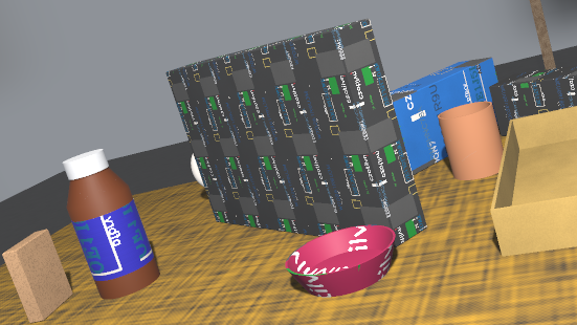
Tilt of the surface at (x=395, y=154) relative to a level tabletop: 90 deg
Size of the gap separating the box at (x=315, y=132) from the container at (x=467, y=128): 8.2 cm
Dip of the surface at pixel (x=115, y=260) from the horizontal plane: 90 deg
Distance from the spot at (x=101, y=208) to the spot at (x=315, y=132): 16.4 cm
